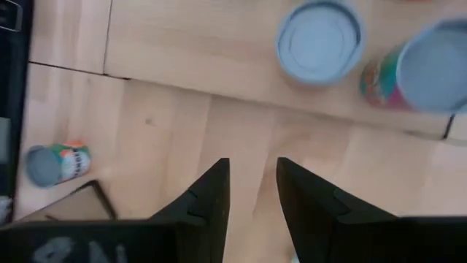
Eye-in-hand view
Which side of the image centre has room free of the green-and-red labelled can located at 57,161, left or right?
right
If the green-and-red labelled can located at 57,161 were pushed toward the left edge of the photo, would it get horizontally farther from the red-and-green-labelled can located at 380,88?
yes
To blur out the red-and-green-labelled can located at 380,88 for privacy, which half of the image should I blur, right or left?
right
